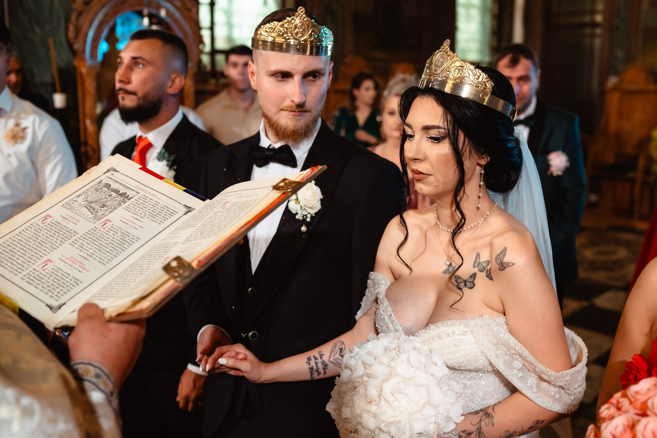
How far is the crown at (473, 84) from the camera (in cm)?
119.4
